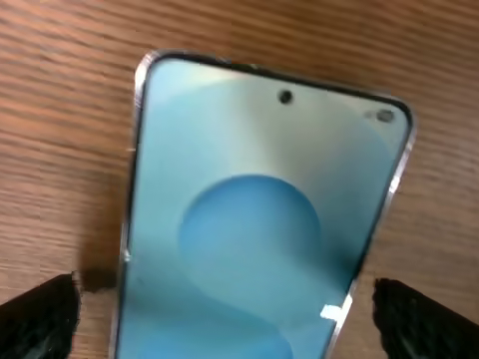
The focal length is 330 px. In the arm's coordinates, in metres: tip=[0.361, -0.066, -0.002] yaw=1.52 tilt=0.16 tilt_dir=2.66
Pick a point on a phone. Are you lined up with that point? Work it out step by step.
Phone: pixel (272, 150)
Going straight down, the gripper lands at: (227, 281)
Error right in the picture ≈ 0.013 m
Error up in the picture ≈ 0.043 m
Picture right, in the arm's axes = (cos(yaw), sin(yaw)) = (cos(1.52), sin(1.52)) = (0.051, 0.999)
Picture up, in the arm's axes = (-sin(yaw), cos(yaw)) = (-0.999, 0.051)
Move = error right · picture right + error up · picture up = 0.013 · (0.051, 0.999) + 0.043 · (-0.999, 0.051) = (-0.042, 0.015) m
New position = tip + move = (0.361, -0.066) + (-0.042, 0.015) = (0.319, -0.051) m
Distance to move = √((-0.042)² + 0.015²) = 0.045 m
Lined up (within 0.02 m)? 0.045 ≥ 0.02, so no
